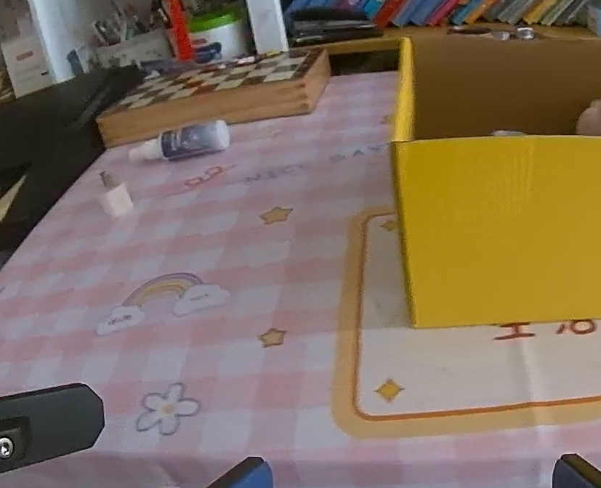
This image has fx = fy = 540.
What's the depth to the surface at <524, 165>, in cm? 23.3 cm
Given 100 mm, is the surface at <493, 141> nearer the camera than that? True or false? false
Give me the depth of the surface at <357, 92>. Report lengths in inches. 26.1 in
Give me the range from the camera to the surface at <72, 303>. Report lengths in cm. 41.1 cm
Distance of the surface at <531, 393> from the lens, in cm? 25.0 cm
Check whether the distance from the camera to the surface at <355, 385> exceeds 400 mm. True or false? false
